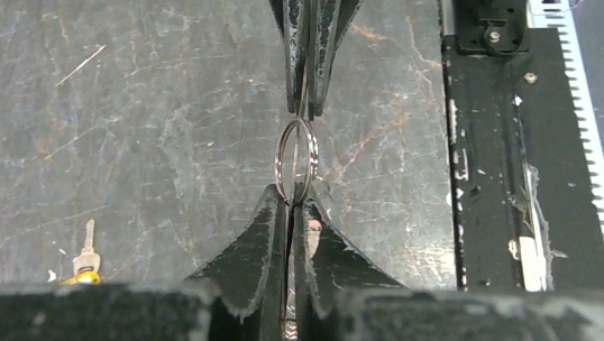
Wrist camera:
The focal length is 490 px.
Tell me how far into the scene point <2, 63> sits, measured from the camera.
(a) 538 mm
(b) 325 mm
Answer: a
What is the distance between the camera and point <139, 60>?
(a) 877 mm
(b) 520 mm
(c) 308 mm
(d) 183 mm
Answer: b
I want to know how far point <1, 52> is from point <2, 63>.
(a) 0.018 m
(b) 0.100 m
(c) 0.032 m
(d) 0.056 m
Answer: a
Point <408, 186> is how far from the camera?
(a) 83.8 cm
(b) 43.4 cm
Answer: b
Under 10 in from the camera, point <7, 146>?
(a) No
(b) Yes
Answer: a
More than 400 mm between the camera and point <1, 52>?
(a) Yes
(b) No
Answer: a
